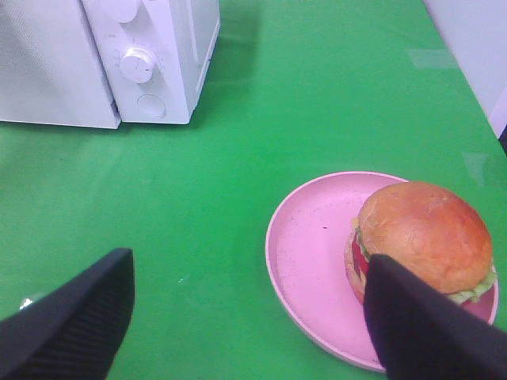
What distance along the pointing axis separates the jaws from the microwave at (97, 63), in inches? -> 15.0 inches from the fingertips.
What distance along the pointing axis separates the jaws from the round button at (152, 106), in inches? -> 16.0 inches from the fingertips.
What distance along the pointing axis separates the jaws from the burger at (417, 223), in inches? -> 6.5 inches from the fingertips.
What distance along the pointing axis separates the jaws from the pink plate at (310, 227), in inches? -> 10.6 inches from the fingertips.
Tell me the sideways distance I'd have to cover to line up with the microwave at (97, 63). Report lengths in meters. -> Just about 0.173 meters to the left.
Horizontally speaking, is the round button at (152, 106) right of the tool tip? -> No
